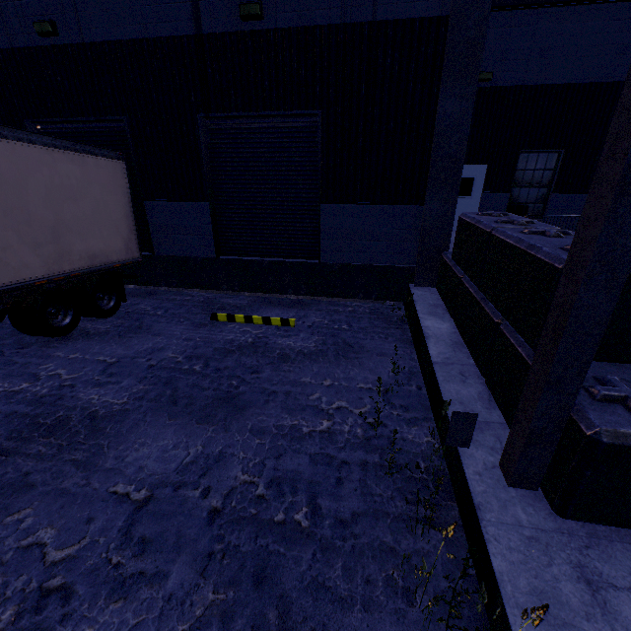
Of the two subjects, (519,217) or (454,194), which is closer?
(519,217)

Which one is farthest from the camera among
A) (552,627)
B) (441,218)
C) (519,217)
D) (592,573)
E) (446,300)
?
(441,218)

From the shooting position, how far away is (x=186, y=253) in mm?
9148

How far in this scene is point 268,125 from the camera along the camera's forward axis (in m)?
7.64

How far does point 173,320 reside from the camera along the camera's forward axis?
26.1 ft

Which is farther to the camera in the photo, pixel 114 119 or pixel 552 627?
pixel 114 119

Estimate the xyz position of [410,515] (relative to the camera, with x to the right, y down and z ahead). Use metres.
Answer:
(0.95, 1.99, 3.14)

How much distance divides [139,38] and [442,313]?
30.0 feet

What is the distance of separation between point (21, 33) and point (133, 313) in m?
7.10

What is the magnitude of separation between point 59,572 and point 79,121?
33.1 ft

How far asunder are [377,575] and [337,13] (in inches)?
359

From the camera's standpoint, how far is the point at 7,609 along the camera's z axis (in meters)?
2.39

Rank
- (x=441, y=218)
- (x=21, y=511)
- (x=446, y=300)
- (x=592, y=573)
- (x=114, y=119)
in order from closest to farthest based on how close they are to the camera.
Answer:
(x=592, y=573), (x=21, y=511), (x=446, y=300), (x=441, y=218), (x=114, y=119)

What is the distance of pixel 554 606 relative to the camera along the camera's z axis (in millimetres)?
2133

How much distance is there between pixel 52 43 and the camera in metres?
7.54

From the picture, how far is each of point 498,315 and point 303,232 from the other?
18.4ft

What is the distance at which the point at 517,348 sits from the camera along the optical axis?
3518mm

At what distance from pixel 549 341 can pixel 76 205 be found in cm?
884

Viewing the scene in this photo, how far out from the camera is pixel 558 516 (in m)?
2.70

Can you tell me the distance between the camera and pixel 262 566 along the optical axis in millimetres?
2688

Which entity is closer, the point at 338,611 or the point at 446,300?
the point at 338,611

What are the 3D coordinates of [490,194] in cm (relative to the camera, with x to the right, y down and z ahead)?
(691, -477, 1245)

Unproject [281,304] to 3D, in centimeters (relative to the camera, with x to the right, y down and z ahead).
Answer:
(-100, -33, 932)
